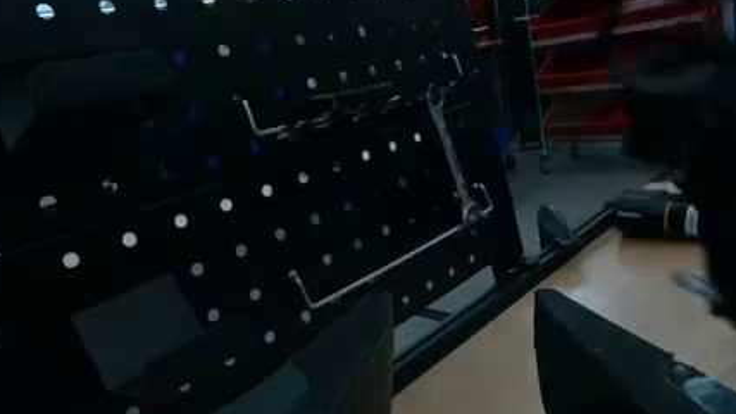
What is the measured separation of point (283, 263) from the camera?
401mm

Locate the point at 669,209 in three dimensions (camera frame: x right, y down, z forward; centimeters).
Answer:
(33.9, 0.3, 59.7)

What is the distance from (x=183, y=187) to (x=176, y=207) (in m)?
0.014

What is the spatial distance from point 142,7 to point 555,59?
3370mm

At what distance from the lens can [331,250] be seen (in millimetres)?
429

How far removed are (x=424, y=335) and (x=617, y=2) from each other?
315.8 centimetres

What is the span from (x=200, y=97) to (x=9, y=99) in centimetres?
10.4

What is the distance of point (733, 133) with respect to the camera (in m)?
0.218

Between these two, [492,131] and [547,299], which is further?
[492,131]

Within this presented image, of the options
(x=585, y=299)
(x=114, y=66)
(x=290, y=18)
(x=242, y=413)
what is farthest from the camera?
(x=585, y=299)

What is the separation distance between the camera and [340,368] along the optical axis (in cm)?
7.2

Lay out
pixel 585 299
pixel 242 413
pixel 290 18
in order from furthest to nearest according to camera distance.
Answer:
pixel 585 299, pixel 290 18, pixel 242 413

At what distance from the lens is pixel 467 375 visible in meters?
0.443

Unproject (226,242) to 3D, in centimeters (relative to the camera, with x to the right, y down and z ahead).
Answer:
(-9.1, 2.3, 37.4)

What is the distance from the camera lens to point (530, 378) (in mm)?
418

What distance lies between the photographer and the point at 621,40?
10.068ft

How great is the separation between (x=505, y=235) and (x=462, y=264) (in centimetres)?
7.3

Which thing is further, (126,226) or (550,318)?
(126,226)

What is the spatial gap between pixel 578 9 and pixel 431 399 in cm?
330.0

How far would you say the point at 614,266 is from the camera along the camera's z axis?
0.569m

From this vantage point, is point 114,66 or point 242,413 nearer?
point 242,413

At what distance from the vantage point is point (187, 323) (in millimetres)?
354

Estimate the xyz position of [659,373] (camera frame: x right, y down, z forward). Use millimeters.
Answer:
(38, 22, 68)
